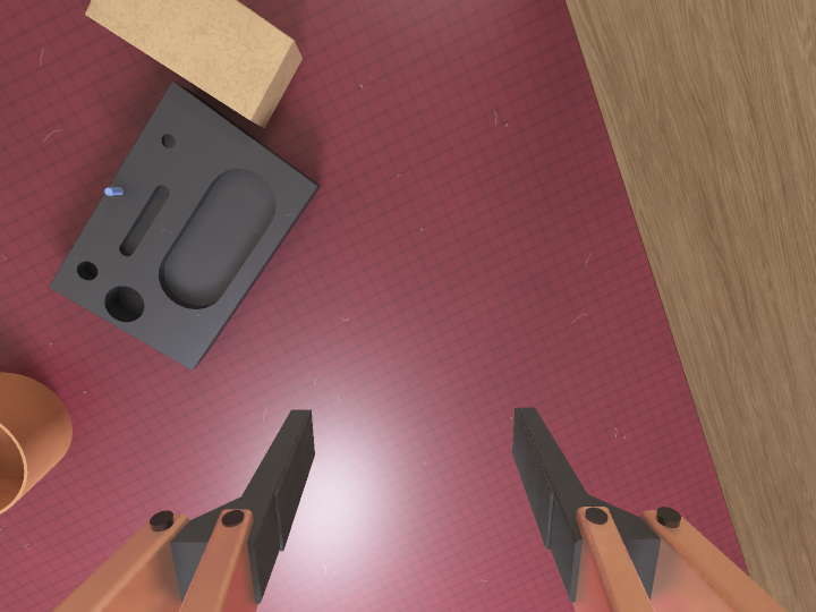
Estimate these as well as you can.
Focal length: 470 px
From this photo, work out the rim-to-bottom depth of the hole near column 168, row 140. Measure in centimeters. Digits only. 0.5
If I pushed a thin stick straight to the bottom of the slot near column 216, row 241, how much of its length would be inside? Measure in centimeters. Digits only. 1.1
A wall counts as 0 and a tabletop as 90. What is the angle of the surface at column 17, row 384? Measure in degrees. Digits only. 1
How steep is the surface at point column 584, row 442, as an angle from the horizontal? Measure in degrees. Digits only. 0
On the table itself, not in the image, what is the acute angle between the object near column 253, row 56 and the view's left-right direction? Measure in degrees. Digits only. 33
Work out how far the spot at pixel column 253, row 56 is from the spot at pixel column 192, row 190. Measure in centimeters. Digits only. 10.6
